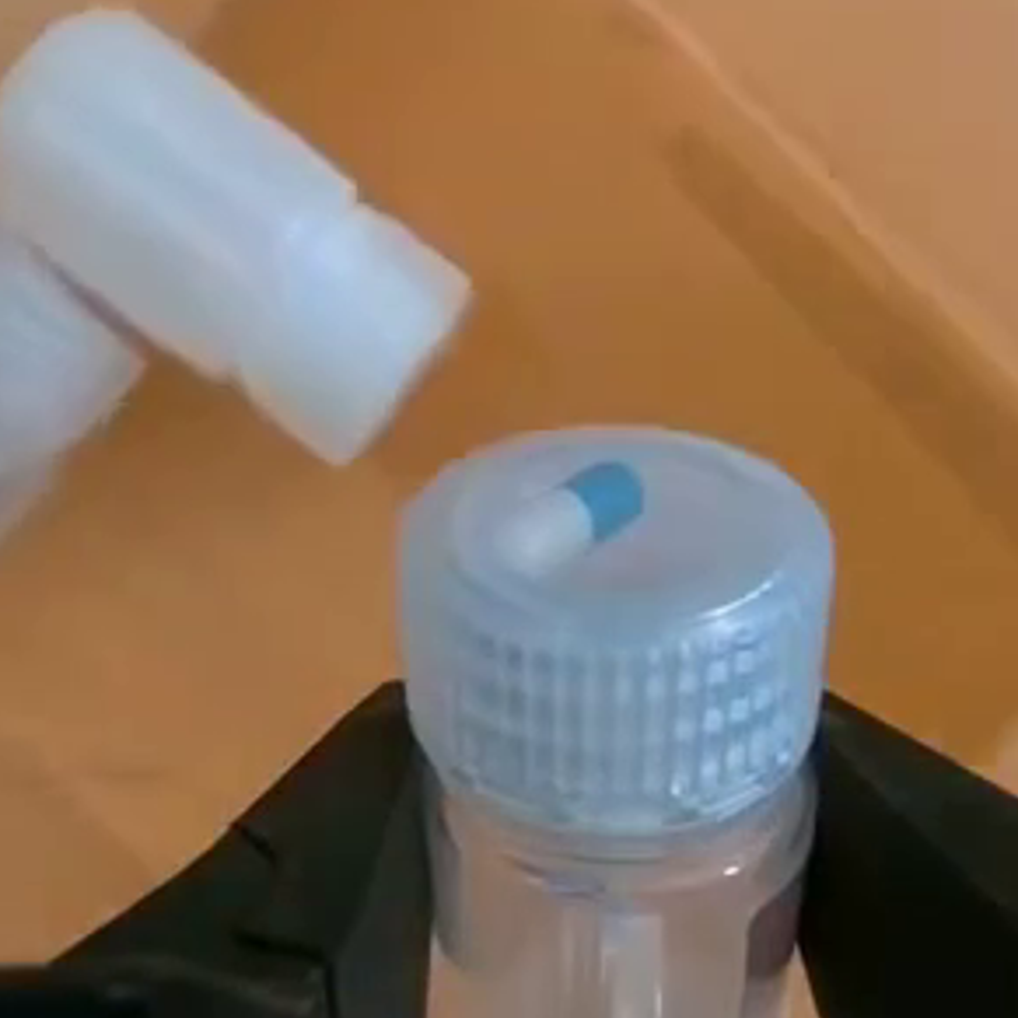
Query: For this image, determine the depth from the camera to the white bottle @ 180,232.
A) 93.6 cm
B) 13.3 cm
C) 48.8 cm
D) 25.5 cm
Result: B
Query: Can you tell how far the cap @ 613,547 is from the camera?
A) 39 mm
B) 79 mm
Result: B
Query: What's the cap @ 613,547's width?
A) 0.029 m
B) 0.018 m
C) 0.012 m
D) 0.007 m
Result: A
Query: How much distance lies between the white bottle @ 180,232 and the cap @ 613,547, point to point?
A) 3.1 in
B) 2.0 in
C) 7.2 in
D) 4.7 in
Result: A
